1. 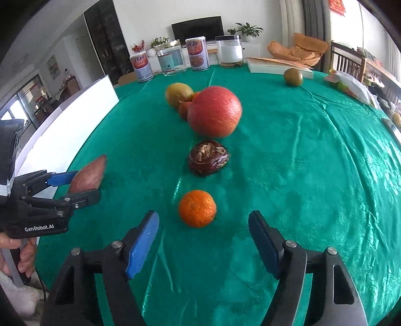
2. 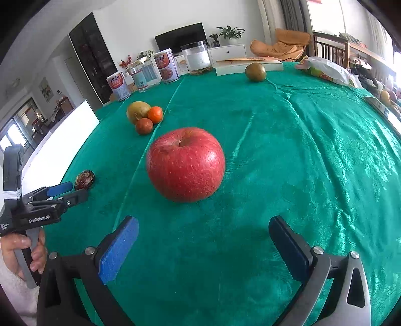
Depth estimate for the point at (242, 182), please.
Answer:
~14.7 centimeters
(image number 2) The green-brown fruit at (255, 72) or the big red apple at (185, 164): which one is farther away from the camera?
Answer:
the green-brown fruit
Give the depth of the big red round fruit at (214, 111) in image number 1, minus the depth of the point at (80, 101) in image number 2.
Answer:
-276.7 centimeters
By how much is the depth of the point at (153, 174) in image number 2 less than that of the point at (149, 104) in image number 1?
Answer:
20.2 centimeters
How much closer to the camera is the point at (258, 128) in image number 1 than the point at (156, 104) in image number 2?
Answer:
14.6 centimeters
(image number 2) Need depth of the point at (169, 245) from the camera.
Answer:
~12.4 centimeters
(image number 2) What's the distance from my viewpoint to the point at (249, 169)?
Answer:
~15.5 centimeters
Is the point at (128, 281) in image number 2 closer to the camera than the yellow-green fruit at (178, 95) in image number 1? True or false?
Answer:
true
